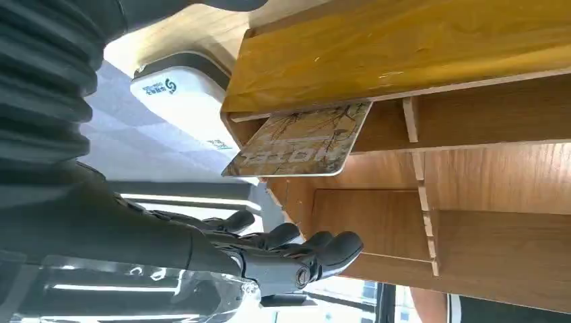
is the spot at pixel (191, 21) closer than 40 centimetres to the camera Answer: yep
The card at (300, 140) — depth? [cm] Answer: about 12.2 centimetres
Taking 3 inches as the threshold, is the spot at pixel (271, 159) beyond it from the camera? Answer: yep
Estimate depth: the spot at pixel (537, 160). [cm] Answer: about 17.2 centimetres
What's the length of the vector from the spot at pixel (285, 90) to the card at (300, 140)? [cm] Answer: about 4.1 centimetres
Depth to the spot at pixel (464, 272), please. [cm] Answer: about 20.6 centimetres
